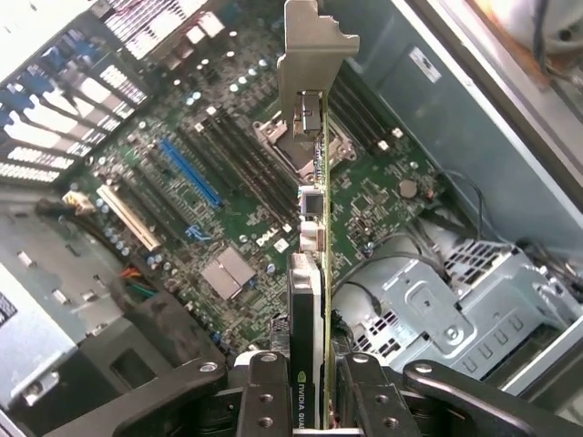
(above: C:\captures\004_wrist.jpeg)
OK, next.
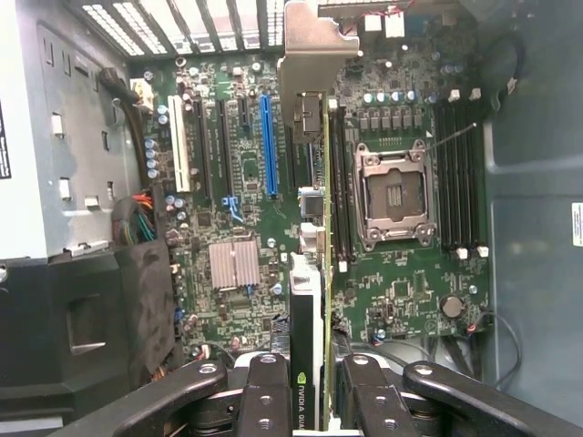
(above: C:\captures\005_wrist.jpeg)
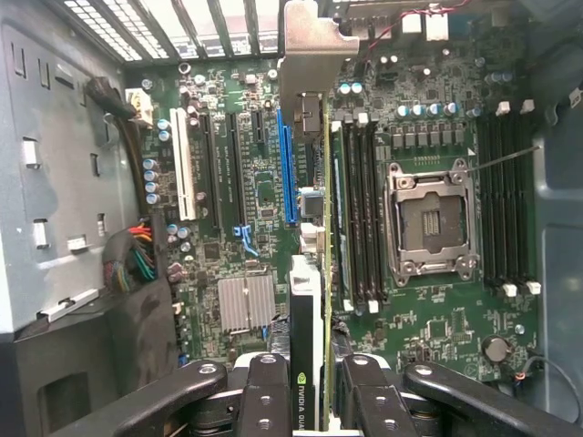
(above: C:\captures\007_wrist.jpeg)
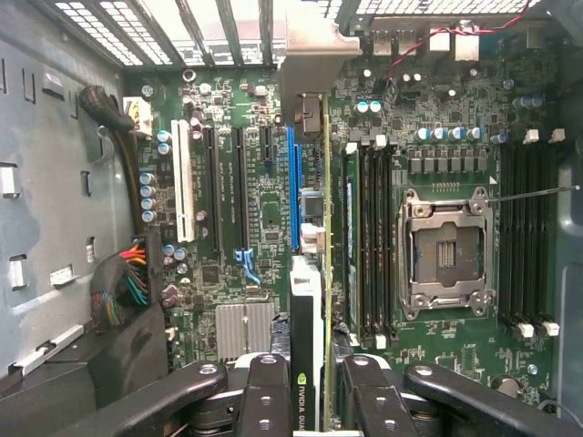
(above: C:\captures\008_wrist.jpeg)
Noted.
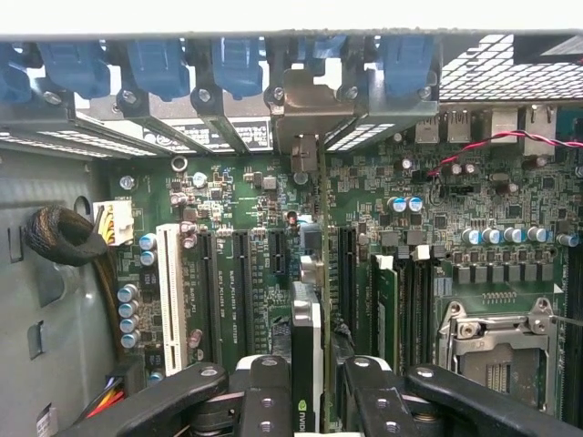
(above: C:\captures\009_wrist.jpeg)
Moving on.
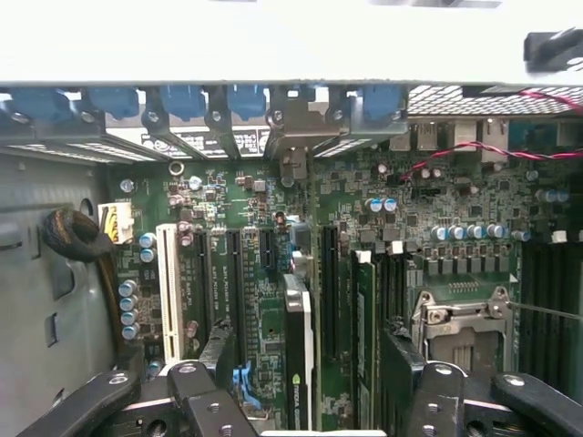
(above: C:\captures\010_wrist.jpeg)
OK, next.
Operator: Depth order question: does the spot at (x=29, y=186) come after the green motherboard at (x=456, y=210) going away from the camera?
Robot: no
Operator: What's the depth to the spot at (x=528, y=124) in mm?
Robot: ~237 mm
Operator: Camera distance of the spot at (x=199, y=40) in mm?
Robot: ~78 mm
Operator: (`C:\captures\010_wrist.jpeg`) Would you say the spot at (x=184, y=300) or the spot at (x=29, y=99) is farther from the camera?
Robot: the spot at (x=184, y=300)
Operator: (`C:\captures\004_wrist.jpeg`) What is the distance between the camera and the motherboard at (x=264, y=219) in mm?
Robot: ~393 mm
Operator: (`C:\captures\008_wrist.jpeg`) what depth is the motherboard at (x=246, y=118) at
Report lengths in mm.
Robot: ~266 mm
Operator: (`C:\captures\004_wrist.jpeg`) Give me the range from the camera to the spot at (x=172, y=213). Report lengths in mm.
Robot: ~389 mm
